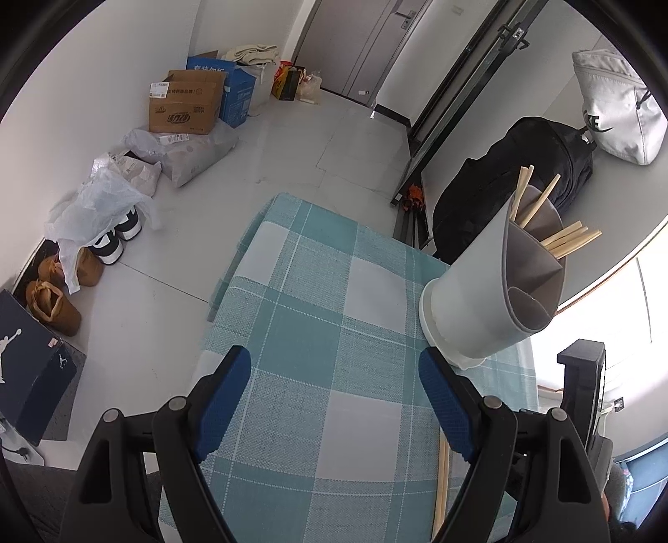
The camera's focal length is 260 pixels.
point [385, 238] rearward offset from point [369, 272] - 4.2cm
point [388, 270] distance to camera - 28.9cm
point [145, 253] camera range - 58.8cm
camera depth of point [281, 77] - 125.7cm
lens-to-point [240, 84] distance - 80.6cm
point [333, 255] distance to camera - 26.9cm
